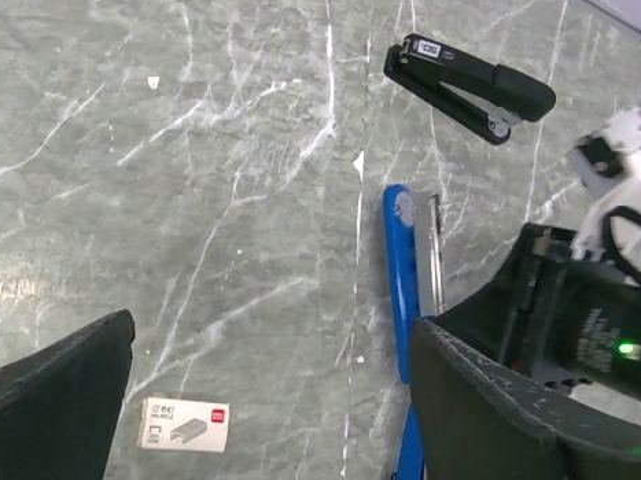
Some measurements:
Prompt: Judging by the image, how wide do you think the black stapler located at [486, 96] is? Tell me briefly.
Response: Looks like 5.8 centimetres.

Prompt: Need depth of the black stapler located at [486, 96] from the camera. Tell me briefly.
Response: About 47.7 centimetres from the camera.

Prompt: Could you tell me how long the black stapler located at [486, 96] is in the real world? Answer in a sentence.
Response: It's about 14.8 centimetres long.

